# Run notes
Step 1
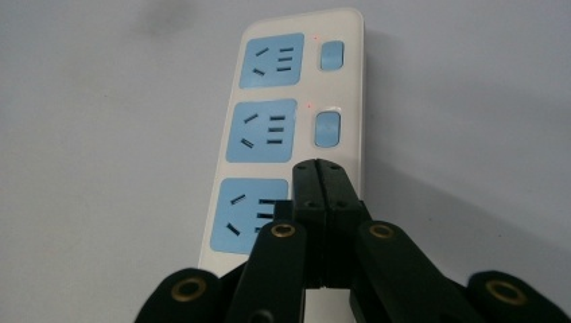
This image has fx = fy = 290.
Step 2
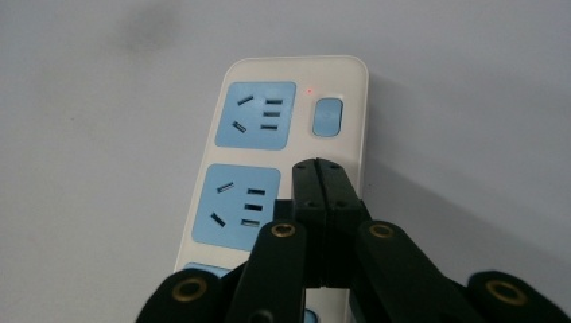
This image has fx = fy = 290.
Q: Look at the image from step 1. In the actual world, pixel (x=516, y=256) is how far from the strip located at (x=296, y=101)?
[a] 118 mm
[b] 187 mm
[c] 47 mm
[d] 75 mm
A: a
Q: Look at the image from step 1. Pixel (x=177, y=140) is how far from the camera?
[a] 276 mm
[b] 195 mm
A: b
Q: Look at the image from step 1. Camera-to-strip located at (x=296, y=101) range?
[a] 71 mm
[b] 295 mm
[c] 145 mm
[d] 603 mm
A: c
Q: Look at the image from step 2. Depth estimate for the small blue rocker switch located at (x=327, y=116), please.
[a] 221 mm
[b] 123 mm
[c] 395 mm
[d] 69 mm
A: b
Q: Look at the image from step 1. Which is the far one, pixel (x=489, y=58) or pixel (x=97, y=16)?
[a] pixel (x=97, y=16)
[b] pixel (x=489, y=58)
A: a
